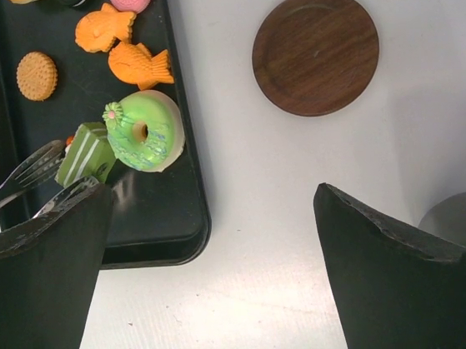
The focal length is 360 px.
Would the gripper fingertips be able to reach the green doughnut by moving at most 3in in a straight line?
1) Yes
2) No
2
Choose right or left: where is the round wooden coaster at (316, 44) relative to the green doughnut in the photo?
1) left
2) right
2
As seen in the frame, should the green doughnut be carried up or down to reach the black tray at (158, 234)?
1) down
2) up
1
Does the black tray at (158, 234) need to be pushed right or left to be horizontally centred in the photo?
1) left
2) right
2
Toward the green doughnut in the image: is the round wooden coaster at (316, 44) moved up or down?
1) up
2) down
2
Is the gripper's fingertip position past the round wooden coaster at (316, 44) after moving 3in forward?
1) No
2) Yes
1
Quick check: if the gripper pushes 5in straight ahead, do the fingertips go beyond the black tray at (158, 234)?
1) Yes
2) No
1
